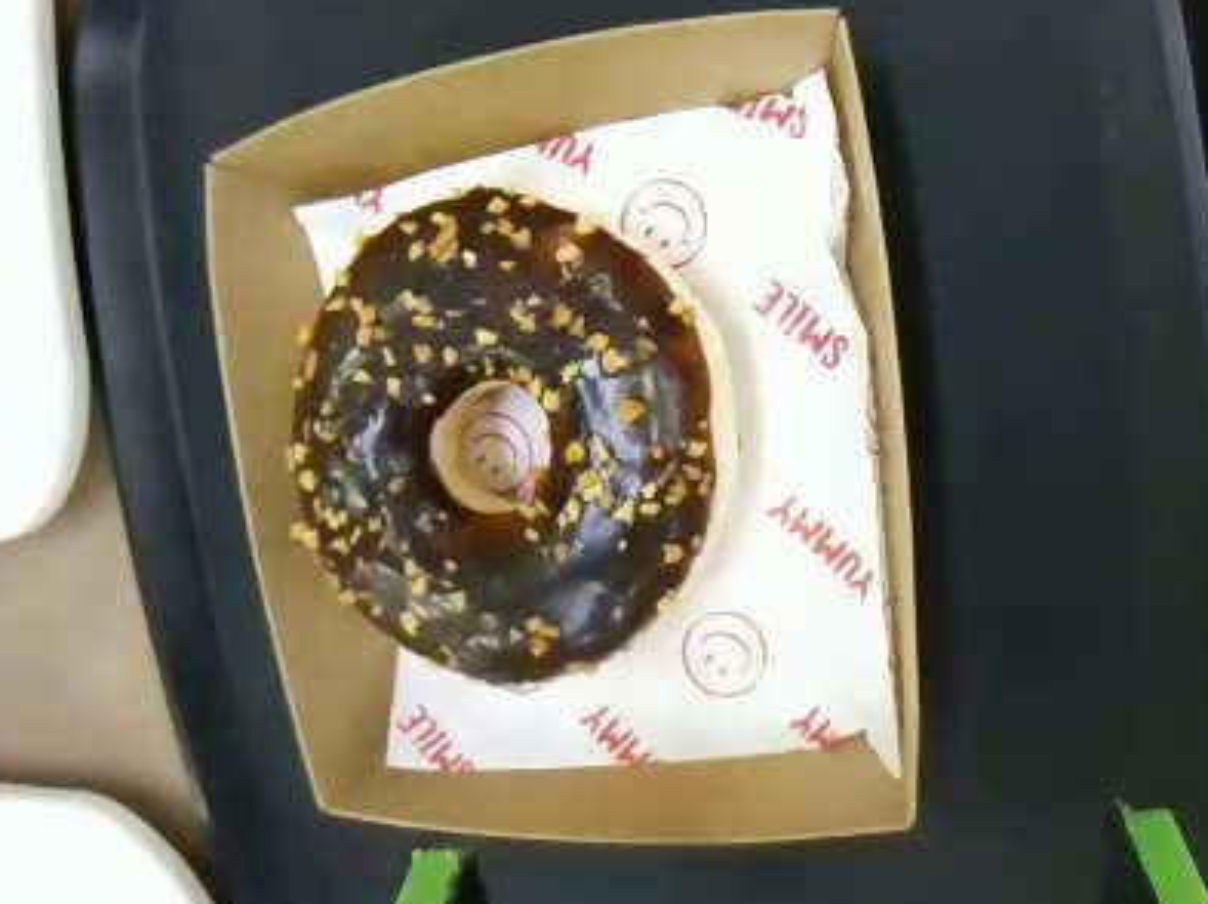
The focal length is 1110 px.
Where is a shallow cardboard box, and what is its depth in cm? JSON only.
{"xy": [410, 124], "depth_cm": 20.4}
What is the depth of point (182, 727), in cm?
26.4
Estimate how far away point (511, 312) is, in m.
0.193
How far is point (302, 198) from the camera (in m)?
0.218
